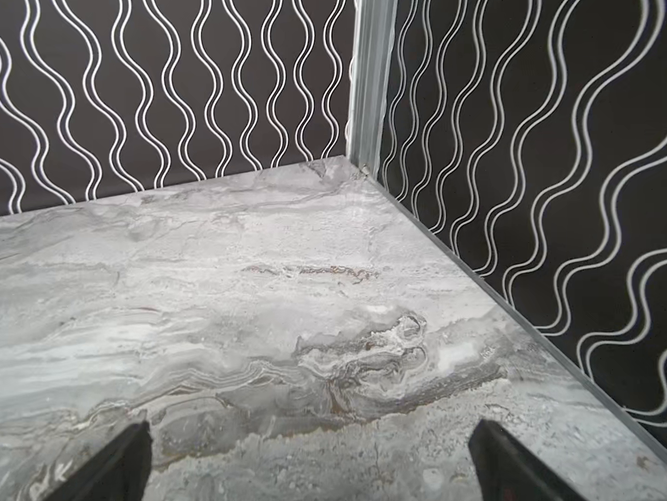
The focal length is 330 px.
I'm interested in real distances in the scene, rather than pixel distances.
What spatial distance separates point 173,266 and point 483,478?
28.3 cm

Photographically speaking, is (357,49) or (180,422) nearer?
(180,422)

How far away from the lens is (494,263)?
355 millimetres

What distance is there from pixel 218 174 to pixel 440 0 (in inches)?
13.14

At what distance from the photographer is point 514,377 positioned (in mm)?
236

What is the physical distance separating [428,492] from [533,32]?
314 mm

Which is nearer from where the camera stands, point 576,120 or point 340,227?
point 576,120

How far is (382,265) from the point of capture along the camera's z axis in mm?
317

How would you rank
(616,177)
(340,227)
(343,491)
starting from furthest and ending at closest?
(340,227) → (616,177) → (343,491)

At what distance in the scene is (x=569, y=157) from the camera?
0.866ft

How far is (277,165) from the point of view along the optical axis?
502 mm

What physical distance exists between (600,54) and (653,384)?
0.695 ft

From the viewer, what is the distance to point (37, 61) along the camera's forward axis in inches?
12.83

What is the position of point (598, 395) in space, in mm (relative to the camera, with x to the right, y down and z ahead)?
(173, 89, 229)

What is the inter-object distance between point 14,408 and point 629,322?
1.361 ft

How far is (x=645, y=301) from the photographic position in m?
0.236

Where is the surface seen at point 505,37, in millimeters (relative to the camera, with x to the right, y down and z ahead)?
(146, -170, 294)

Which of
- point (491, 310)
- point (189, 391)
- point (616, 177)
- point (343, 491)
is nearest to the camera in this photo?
point (343, 491)

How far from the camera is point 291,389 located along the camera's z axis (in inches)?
8.61

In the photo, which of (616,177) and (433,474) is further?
(616,177)

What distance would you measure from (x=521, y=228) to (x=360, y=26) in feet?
1.043

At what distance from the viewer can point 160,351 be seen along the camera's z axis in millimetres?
233

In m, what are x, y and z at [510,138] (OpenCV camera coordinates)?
(0.157, -0.093, 0.307)
